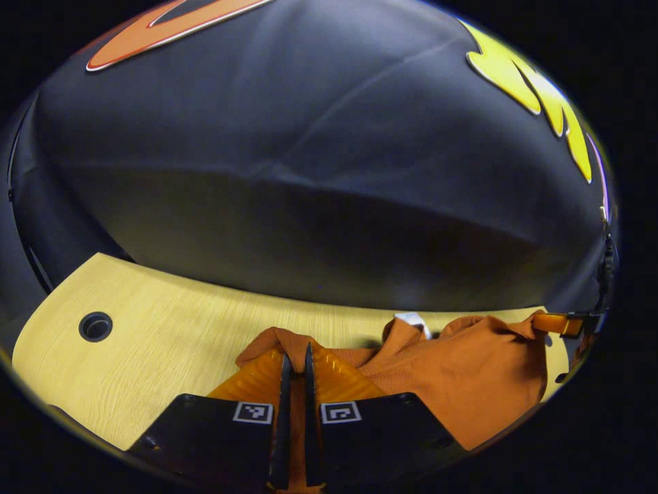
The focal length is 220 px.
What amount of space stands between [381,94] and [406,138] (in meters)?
0.036

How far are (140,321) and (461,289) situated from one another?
0.396 metres

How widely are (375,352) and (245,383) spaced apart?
136mm

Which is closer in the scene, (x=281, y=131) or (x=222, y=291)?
(x=281, y=131)

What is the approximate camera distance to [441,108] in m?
0.104

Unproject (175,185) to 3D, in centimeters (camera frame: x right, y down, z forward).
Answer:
(-11.3, -5.4, 13.0)

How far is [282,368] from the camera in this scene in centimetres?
9.9

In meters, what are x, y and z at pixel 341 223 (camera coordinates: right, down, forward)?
(0.009, -0.020, 0.159)

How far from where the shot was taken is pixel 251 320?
0.228 metres

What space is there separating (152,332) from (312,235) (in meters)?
0.225

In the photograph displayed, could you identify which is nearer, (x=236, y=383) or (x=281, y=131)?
(x=236, y=383)

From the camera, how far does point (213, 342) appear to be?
0.193 m

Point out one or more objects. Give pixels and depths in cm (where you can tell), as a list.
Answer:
- pale wood-grain table (168,344): 17.0 cm
- small white tag (415,320)

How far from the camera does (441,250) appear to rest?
178mm

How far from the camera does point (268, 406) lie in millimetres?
59

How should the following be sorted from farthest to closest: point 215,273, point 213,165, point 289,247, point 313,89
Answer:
point 215,273 > point 289,247 > point 213,165 > point 313,89

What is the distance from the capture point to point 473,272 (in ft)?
0.665

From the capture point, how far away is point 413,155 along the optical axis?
126mm
